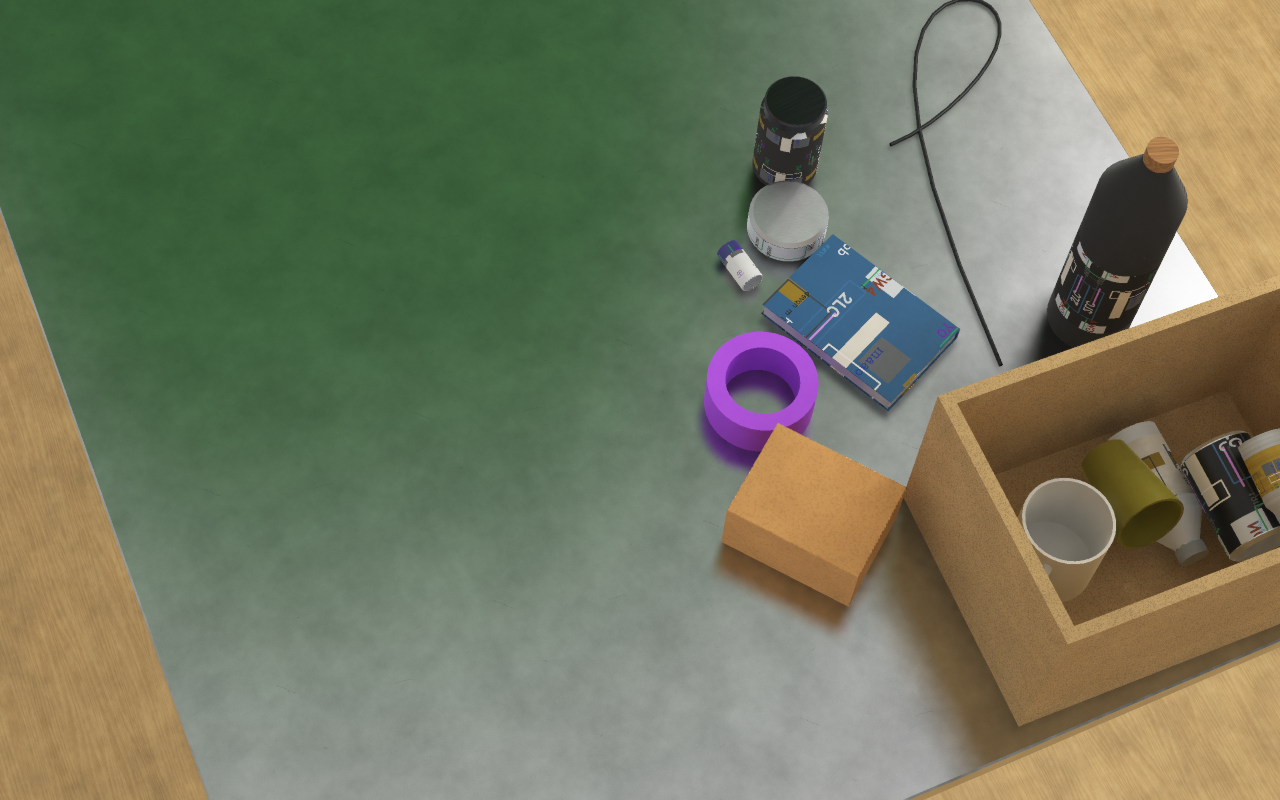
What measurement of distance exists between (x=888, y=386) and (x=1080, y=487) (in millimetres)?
235

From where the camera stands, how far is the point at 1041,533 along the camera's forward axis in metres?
2.131

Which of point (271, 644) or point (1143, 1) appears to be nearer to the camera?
point (271, 644)

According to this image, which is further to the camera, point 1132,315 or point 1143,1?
point 1143,1

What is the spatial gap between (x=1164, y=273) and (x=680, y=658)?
2.251 ft

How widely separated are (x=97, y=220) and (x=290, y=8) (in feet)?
1.112

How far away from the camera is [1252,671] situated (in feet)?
10.054

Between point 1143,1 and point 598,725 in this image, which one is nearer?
point 598,725

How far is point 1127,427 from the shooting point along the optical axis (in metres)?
2.126

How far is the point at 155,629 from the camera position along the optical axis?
6.750ft

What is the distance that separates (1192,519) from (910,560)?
277 millimetres

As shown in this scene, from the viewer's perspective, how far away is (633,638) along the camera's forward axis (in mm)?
2071

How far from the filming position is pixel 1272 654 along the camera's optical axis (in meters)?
3.078

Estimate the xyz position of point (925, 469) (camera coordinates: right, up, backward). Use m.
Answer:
(0.275, -0.067, -2.058)

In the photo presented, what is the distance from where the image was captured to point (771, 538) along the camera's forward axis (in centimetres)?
205.5

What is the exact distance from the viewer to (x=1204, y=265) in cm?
337.7

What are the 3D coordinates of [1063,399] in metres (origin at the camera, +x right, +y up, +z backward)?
(0.408, 0.000, -2.054)
